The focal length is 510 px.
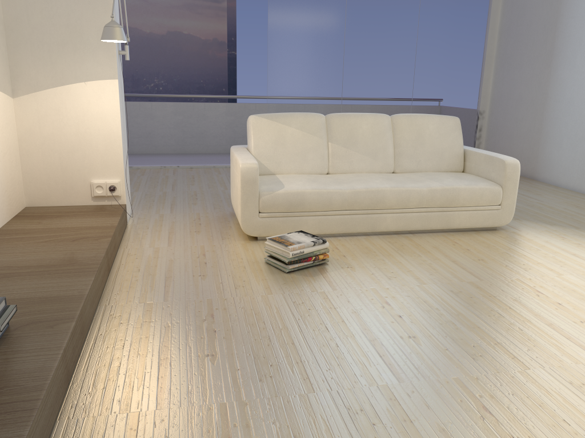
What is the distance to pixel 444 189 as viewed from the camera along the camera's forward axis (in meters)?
3.79

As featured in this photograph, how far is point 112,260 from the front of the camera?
3051mm

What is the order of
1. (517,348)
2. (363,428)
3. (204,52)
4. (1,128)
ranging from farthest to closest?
1. (204,52)
2. (1,128)
3. (517,348)
4. (363,428)

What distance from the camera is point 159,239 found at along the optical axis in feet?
11.7

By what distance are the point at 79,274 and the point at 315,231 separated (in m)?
1.70

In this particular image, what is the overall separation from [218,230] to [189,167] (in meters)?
2.84

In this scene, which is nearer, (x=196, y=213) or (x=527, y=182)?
(x=196, y=213)

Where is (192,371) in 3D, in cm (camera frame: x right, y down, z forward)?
(-39, 60, 198)

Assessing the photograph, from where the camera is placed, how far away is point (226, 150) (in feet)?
25.0

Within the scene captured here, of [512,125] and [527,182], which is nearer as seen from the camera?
[527,182]

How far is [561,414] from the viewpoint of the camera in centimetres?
176

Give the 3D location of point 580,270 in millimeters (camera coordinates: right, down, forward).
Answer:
(1801, 320, 3172)

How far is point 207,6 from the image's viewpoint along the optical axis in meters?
12.2

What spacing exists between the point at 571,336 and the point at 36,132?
3.57 m

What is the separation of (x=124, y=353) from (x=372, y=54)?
5.54m

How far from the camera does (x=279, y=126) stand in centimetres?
405

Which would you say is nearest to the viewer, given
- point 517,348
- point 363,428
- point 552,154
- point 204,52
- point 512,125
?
point 363,428

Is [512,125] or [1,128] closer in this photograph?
[1,128]

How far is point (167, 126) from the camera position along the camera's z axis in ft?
24.1

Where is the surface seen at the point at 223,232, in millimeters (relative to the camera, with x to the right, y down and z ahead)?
(-513, 104, 3773)

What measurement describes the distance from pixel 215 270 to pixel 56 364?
137 centimetres

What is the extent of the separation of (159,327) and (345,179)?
2.05m

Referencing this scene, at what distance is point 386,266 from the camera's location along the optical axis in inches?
125
